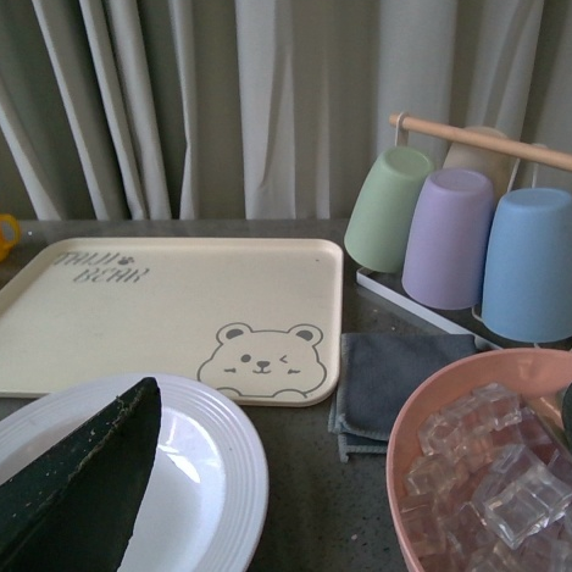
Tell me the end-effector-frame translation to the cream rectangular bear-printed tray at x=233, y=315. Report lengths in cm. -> 10 centimetres left, 21 centimetres down and 34 centimetres forward.
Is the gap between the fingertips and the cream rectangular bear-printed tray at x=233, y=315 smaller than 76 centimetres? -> Yes.
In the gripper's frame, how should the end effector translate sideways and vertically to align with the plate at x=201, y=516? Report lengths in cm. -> 9 centimetres left and 22 centimetres down.
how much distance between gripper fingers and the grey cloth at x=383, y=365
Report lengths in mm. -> 325 millimetres.
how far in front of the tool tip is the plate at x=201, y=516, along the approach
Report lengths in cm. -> 12 centimetres.
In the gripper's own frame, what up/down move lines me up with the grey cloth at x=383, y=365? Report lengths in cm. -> 20 centimetres down.
